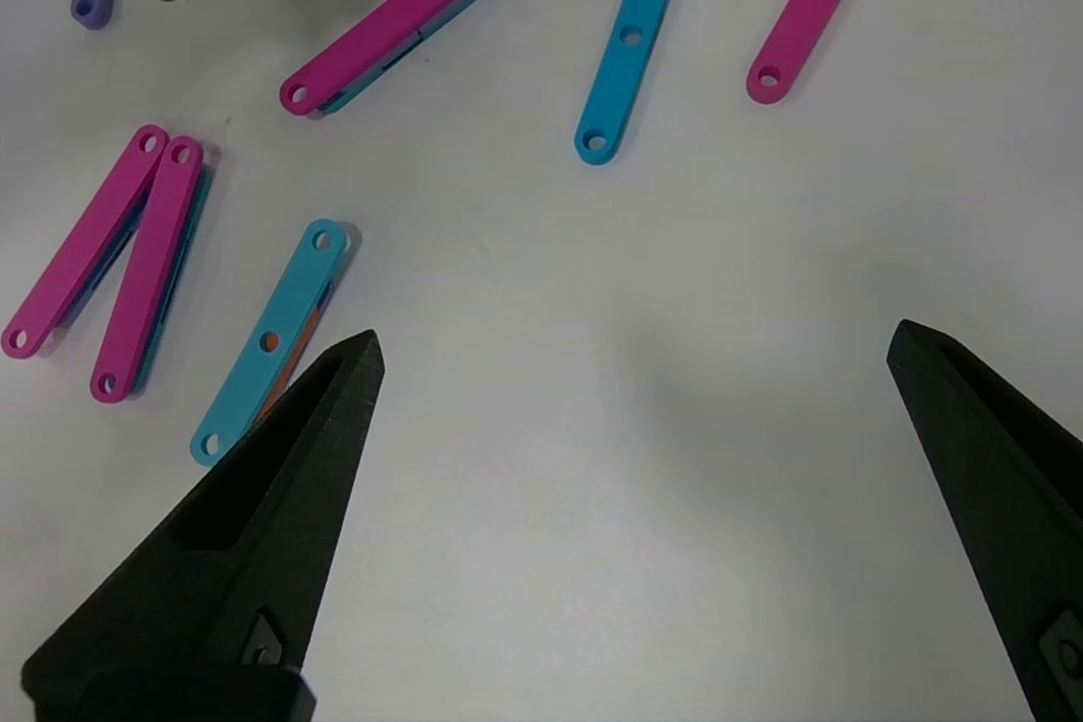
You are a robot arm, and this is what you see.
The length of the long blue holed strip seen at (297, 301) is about 117 millimetres.
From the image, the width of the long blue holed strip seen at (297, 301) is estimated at 23 millimetres.
